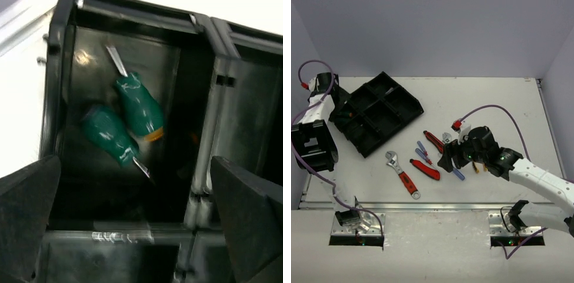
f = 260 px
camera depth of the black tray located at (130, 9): 20 cm
